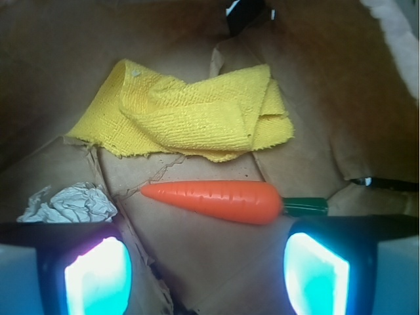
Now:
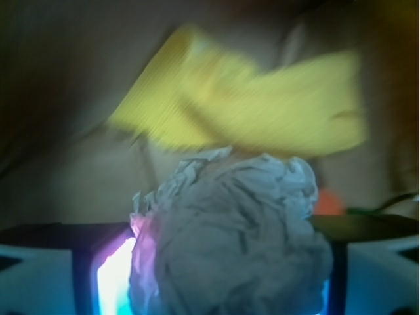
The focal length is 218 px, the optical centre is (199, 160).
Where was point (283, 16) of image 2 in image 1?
[213, 41]
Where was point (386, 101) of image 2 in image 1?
[310, 102]
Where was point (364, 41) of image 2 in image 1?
[282, 54]
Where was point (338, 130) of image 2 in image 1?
[262, 128]
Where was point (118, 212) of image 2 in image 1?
hidden
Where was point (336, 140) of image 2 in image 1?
[261, 136]
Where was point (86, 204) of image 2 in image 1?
hidden
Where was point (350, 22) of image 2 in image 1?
[269, 40]
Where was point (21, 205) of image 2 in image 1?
out of view
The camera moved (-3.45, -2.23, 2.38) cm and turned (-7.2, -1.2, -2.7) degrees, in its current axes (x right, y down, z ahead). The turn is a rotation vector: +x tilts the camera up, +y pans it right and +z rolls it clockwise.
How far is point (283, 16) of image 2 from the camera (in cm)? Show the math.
Match in image 1: (213, 41)
Lens distortion: too large to triangulate
Estimated depth: about 13.4 cm
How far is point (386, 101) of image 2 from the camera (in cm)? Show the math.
Match in image 1: (310, 102)
Lens distortion: too large to triangulate
Estimated depth: about 13.9 cm
